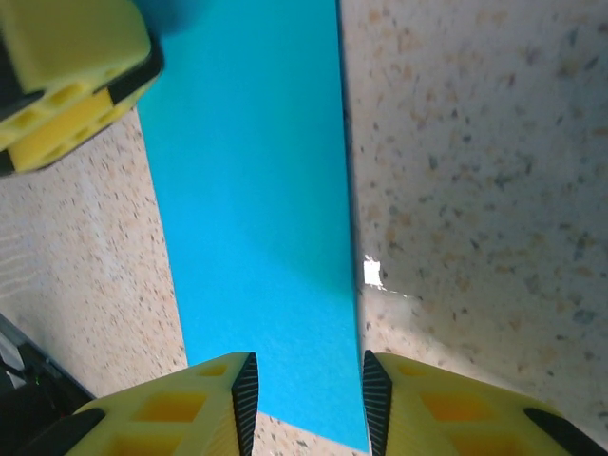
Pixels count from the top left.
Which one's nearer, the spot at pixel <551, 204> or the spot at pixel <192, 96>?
Pretty sure it's the spot at pixel <551, 204>.

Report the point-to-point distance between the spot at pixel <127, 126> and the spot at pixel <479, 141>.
14.4 cm or so.

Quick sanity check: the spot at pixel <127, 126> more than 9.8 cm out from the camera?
yes

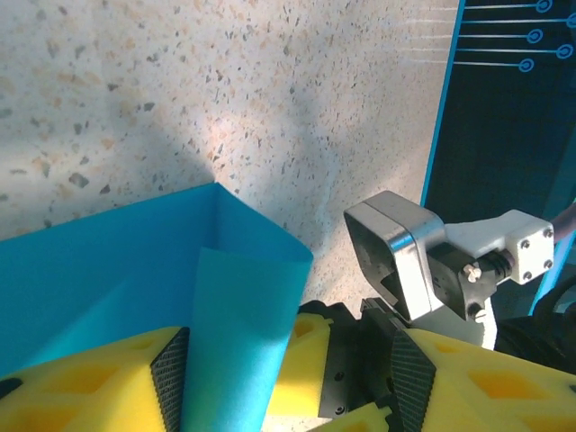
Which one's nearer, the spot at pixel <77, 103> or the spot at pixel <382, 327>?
Pretty sure it's the spot at pixel <77, 103>.

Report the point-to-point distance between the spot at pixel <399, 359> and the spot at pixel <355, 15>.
18.5 cm or so.

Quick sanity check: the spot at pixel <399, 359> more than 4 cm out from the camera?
yes

